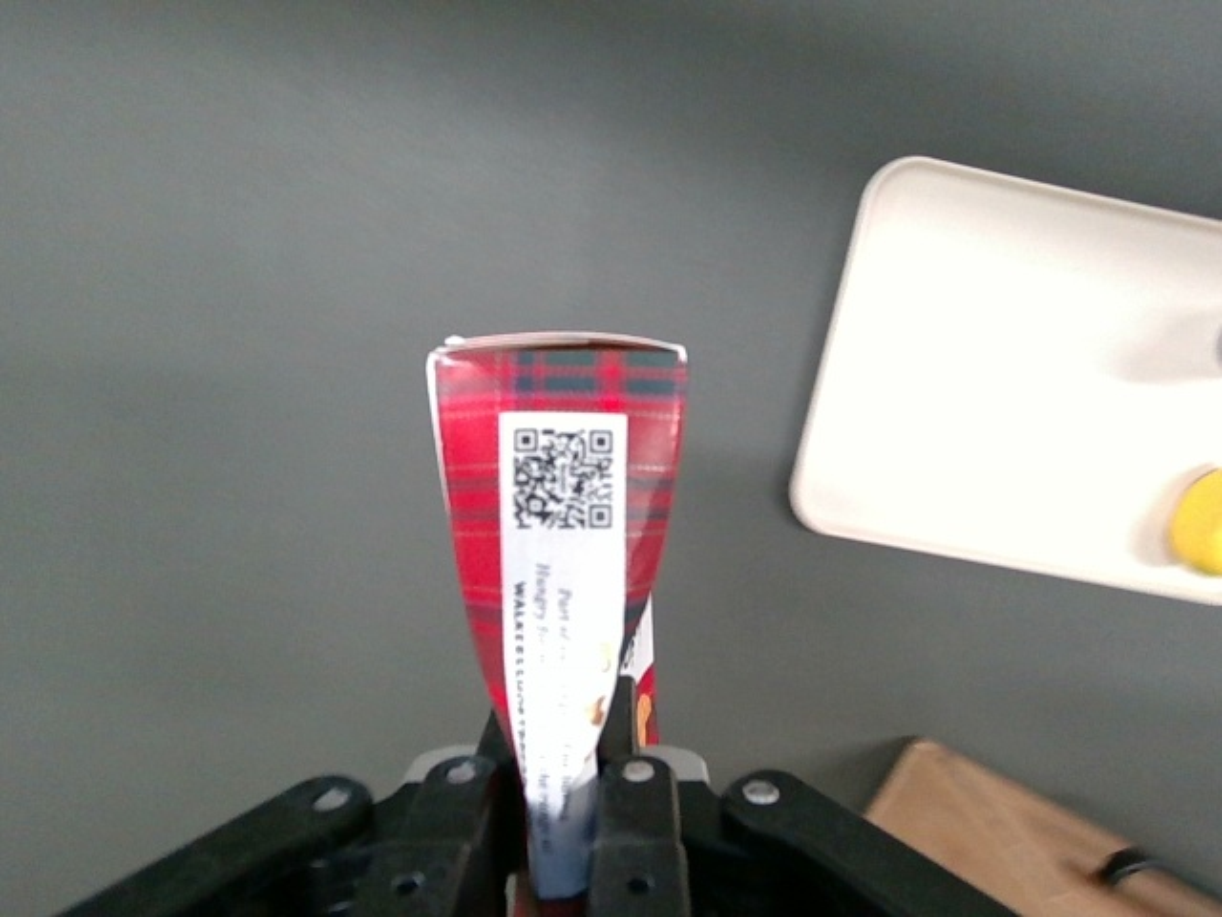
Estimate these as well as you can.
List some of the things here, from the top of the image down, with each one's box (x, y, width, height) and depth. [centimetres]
1. white tray: [790, 159, 432, 445]; 53.1 cm
2. brown wooden board: [867, 739, 355, 178]; 45.1 cm

